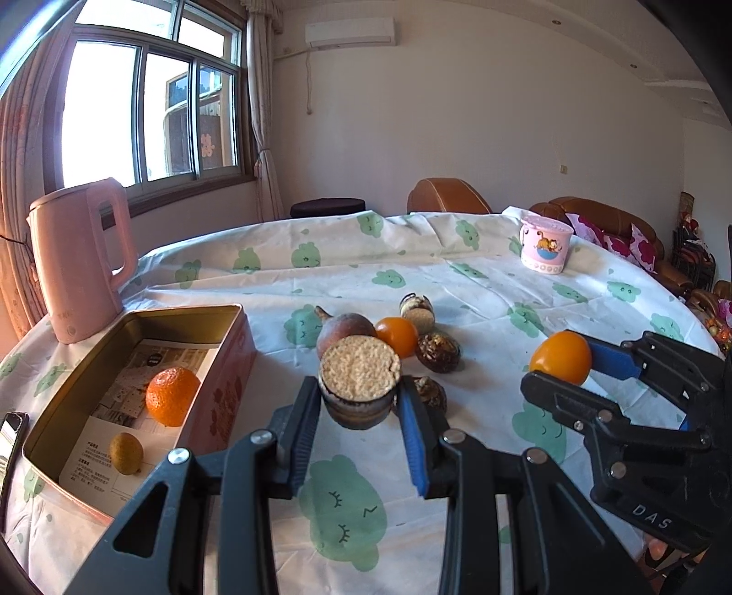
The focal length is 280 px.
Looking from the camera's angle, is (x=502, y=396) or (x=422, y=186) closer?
(x=502, y=396)

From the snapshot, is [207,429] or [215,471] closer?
[215,471]

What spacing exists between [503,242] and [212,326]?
503 millimetres

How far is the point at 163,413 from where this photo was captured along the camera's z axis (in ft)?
0.478

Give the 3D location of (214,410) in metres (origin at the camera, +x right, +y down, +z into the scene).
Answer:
(-0.089, 0.060, 0.149)

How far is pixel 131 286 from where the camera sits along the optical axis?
0.356 meters

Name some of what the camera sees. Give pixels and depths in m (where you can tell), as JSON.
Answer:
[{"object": "small yellow-green fruit", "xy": [128, 453]}, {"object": "dark round fruit", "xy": [359, 382], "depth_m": 0.106}, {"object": "cloth", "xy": [458, 284], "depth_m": 0.352}, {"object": "open tin", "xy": [137, 389], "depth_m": 0.189}, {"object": "mandarin", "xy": [173, 396], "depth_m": 0.151}, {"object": "orange", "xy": [561, 357], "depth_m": 0.109}]

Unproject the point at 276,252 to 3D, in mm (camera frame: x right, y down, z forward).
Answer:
(-124, -91, 406)

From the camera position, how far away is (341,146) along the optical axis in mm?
2195

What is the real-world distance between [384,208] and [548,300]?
234.1 cm

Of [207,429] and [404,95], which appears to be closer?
[207,429]

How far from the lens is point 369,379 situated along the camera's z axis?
0.107m

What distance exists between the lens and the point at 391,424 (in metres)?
0.174

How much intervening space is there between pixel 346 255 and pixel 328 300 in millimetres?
129

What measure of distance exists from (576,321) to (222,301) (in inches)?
17.45

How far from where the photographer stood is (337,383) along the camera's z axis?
106mm

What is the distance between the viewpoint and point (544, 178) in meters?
2.073

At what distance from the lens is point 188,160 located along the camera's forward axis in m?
1.381
